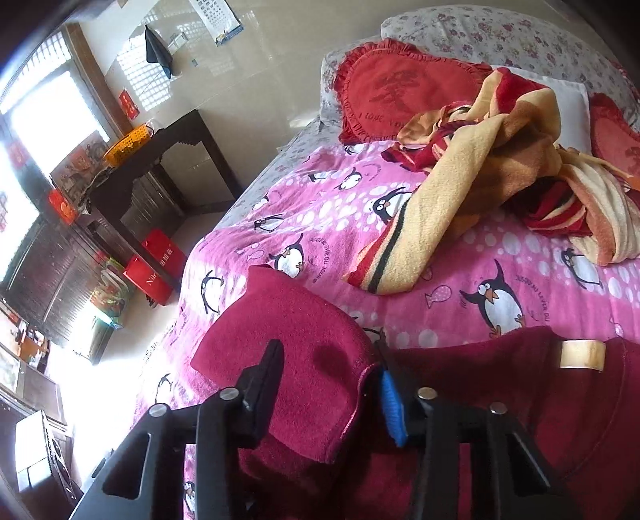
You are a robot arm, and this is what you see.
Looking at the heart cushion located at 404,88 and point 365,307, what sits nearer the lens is point 365,307.
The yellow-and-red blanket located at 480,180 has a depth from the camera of 5.5 inches.
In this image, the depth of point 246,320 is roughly 6.7 inches.
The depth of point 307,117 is 39.8 inches.
